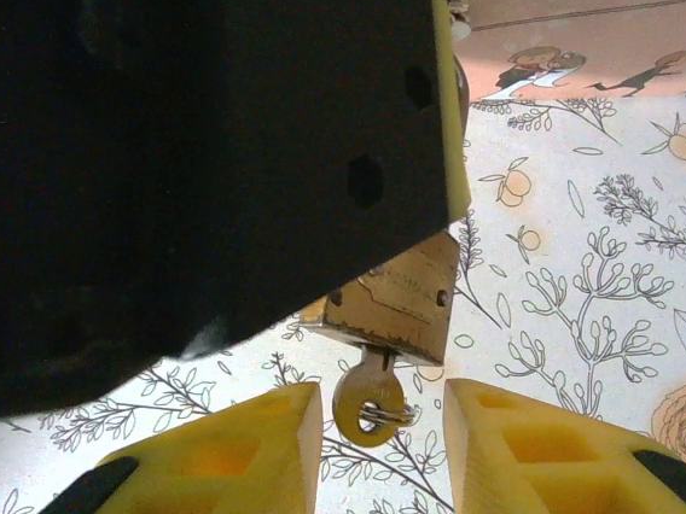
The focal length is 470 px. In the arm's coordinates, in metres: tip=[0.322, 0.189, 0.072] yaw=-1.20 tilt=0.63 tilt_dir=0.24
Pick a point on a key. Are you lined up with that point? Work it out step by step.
Key: pixel (368, 398)
Spot straight below the gripper: (383, 403)
Offset right in the picture ~ -0.004 m
Offset up in the picture ~ 0.003 m
Picture right, in the arm's axes = (cos(yaw), sin(yaw)) = (cos(-1.20), sin(-1.20)) = (0.362, -0.932)
Picture up, in the arm's axes = (-sin(yaw), cos(yaw)) = (0.932, 0.362)
Move = offset right * picture right + offset up * picture up = -0.004 * (0.362, -0.932) + 0.003 * (0.932, 0.362) = (0.001, 0.005) m
Target = tip + move = (0.322, 0.189) + (0.001, 0.005) = (0.323, 0.194) m
Length of the move = sqrt(0.001**2 + 0.005**2) = 0.005 m
Lined up (within 0.02 m)? 0.005 < 0.02, so yes
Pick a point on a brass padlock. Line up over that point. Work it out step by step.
Brass padlock: pixel (397, 303)
Spot straight below the gripper: (383, 403)
Offset right in the picture ~ 0.001 m
Offset up in the picture ~ 0.019 m
Picture right, in the arm's axes = (cos(yaw), sin(yaw)) = (cos(-1.20), sin(-1.20)) = (0.362, -0.932)
Picture up, in the arm's axes = (-sin(yaw), cos(yaw)) = (0.932, 0.362)
Move = offset right * picture right + offset up * picture up = 0.001 * (0.362, -0.932) + 0.019 * (0.932, 0.362) = (0.018, 0.006) m
Target = tip + move = (0.322, 0.189) + (0.018, 0.006) = (0.340, 0.195) m
Length of the move = sqrt(0.018**2 + 0.006**2) = 0.019 m
Lined up before the move (within 0.02 m)? 0.019 < 0.02, so yes
